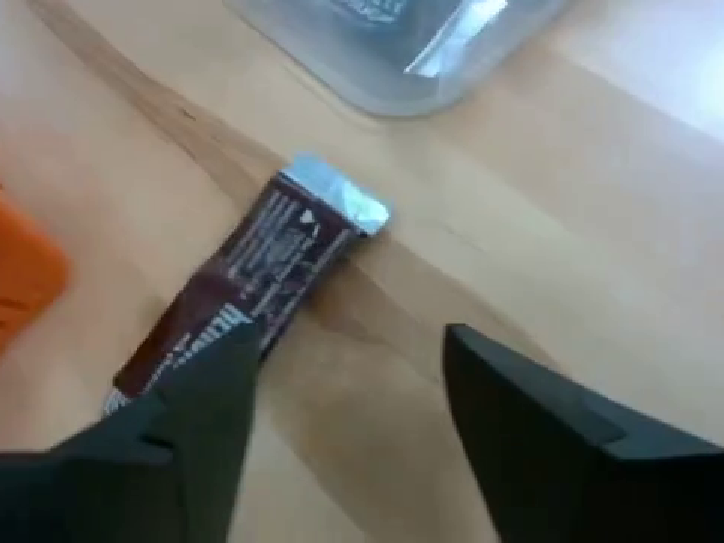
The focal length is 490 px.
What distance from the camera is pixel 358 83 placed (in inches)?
6.16

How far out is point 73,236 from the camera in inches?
5.93

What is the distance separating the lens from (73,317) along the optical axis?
5.53 inches

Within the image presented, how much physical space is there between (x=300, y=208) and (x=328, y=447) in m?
0.062

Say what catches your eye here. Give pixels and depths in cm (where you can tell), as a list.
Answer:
- clear plastic bin (409,44)
- dark brown wrapped candy bar (251,279): 12.9 cm

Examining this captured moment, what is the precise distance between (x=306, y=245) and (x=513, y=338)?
0.058 metres

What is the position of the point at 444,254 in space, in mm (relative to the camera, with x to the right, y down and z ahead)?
(22, -5, 138)

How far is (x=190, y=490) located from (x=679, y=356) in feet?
0.375

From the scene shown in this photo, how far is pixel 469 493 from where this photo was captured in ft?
0.379

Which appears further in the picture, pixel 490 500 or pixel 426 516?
pixel 426 516

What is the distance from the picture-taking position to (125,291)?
142mm

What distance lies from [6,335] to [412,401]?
0.368ft

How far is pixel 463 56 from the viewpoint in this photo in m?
0.142

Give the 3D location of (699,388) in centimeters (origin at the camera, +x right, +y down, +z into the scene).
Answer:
(7.7, 2.7, 12.0)

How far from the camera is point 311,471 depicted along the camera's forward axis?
0.120m

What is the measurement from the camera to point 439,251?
0.138 meters

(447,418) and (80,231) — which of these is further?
(80,231)

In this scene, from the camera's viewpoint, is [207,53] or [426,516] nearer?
[426,516]
